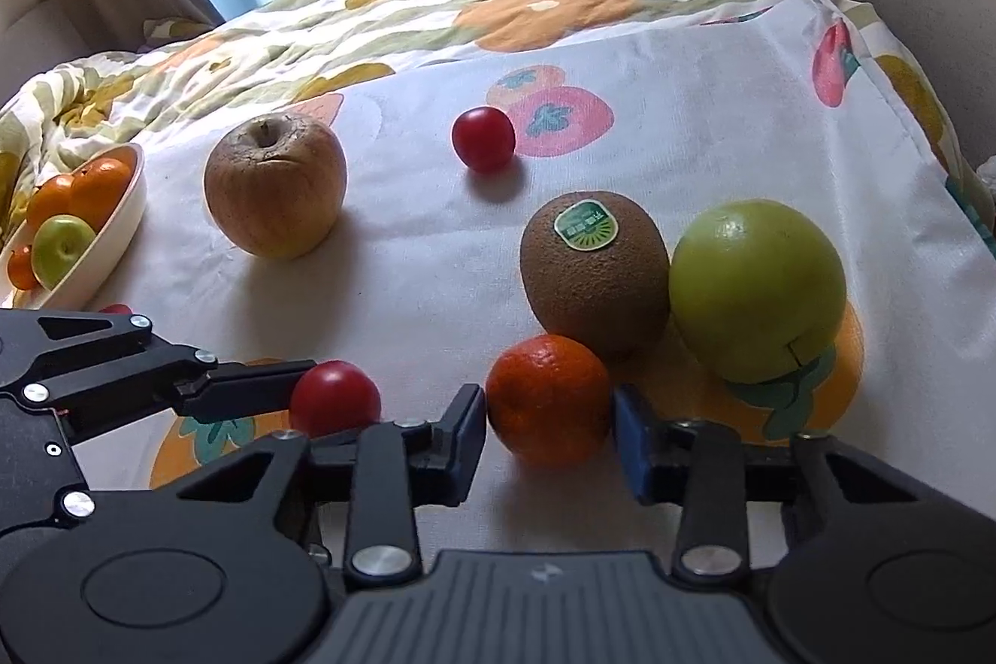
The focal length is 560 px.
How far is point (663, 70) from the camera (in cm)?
29.8
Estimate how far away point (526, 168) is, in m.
0.263
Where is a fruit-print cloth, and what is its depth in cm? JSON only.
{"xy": [725, 119], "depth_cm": 25.9}
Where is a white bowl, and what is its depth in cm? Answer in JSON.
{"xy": [120, 217], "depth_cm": 28.1}
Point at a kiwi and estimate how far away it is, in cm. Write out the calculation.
Location: (595, 271)
Edges: (521, 277), (669, 277)
Size in pixels = 669 − 521 = 148 px
Actual size ≈ 4.9 cm
Depth = focal length × actual size ÷ size in pixels = 560 × 4.9 ÷ 148 = 18.5 cm
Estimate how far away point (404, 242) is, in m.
0.247
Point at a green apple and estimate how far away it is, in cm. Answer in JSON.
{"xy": [757, 289], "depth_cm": 14.4}
